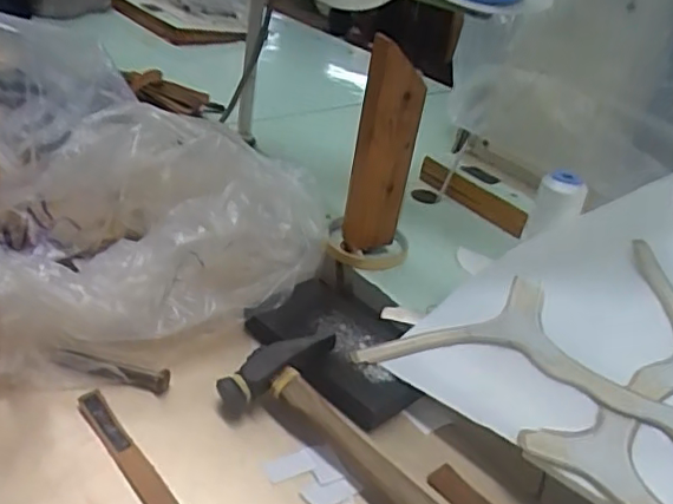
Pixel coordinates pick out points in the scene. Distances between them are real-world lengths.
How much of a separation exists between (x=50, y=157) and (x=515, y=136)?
457mm

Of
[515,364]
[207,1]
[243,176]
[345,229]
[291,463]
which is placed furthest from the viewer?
[207,1]

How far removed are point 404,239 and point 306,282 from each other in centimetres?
10.8

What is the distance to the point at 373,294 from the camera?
0.595 meters

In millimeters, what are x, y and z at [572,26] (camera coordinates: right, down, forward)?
(218, -208, 628)

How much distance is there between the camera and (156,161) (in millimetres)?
586

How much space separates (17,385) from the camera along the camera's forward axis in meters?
0.485

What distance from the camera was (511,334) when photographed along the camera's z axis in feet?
1.778

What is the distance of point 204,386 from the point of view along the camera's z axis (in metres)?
0.508

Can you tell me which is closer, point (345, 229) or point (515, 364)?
point (515, 364)

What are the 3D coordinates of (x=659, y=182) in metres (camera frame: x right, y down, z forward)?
(0.261, -0.056, 0.546)

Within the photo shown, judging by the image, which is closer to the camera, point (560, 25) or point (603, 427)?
point (603, 427)

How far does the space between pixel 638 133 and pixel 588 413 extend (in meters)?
0.325

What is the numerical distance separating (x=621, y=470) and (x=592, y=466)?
18 mm

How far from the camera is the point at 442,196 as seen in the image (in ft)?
2.415

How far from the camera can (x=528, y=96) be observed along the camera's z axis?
0.680m

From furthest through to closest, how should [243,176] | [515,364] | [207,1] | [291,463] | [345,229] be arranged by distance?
[207,1]
[345,229]
[243,176]
[515,364]
[291,463]

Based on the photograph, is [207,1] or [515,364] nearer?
[515,364]

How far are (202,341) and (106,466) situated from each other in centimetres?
12.3

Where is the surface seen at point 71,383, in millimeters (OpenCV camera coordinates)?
(-194, 96, 494)

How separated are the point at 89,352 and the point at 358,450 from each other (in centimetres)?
21.3

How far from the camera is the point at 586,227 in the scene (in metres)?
0.566

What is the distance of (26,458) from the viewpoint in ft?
1.435
